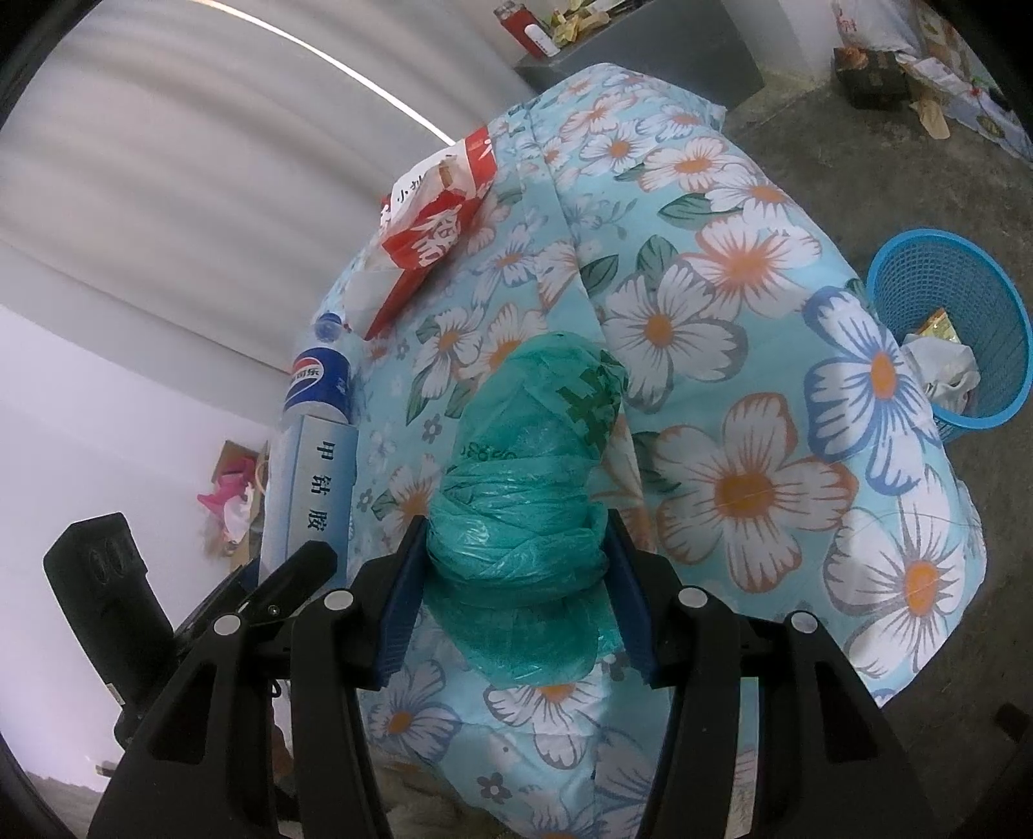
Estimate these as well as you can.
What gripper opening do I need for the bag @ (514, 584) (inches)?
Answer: 2.0 inches
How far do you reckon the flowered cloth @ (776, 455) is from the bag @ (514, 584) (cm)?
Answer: 9.6 centimeters
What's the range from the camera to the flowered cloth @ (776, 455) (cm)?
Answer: 11.4 centimeters
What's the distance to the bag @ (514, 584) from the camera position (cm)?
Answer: 9.8 centimeters
